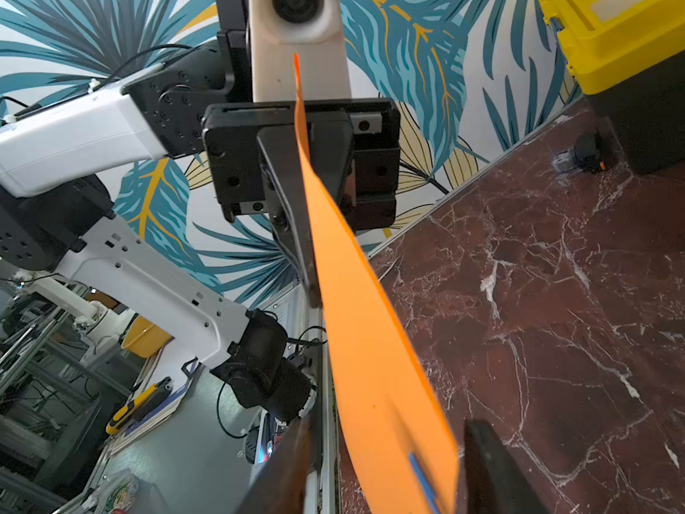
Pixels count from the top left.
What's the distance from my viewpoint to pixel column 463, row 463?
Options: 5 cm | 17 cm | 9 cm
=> 9 cm
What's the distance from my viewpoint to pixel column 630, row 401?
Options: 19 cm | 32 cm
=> 32 cm
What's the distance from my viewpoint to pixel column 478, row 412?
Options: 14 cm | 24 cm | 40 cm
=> 40 cm
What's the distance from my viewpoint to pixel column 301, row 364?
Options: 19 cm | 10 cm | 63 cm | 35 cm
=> 63 cm
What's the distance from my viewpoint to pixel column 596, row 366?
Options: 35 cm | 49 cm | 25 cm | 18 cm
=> 35 cm
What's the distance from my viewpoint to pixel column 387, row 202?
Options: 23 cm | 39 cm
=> 23 cm
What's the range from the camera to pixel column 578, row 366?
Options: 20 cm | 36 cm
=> 36 cm
